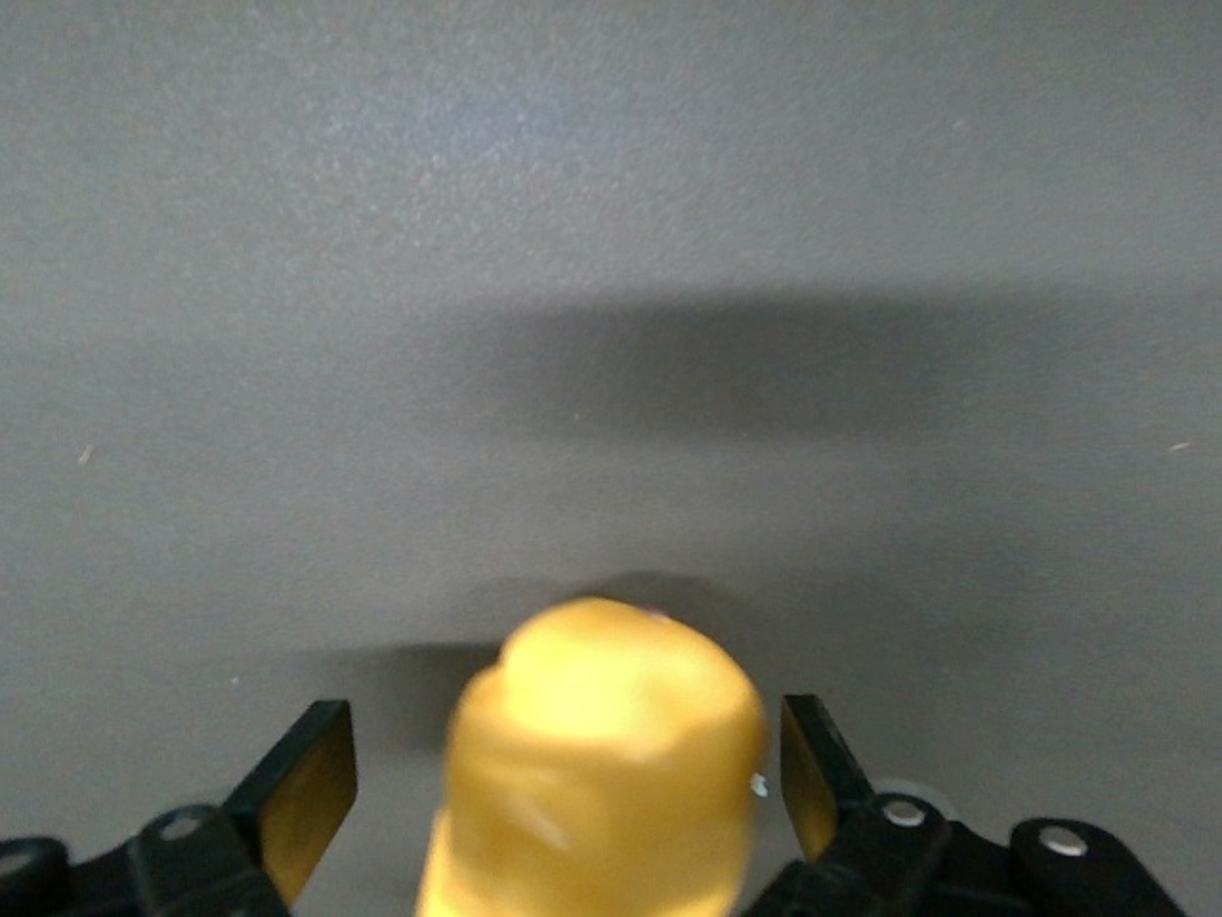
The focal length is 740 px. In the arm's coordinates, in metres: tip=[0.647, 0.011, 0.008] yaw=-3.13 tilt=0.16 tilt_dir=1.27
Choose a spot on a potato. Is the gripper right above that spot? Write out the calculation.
Potato: pixel (602, 767)
Where the gripper would land: (570, 746)
Error right in the image ~ 0.009 m
Error up in the image ~ 0.015 m, after correcting for the viewing angle (in raw pixels, the point is below the landing spot)
Image right, in the arm's axes = (cos(yaw), sin(yaw)) = (cos(-3.13), sin(-3.13)) = (-1.000, -0.012)
Image up, in the arm's axes = (-sin(yaw), cos(yaw)) = (0.012, -1.000)
Move = error right * image right + error up * image up = 0.009 * (-1.000, -0.012) + 0.015 * (0.012, -1.000) = (-0.009, -0.015) m
New position = tip + move = (0.647, 0.011) + (-0.009, -0.015) = (0.638, -0.004) m
Length of the move = sqrt((-0.009)**2 + (-0.015)**2) = 0.017 m
Lined up (within 0.02 m)? 0.017 < 0.02, so yes
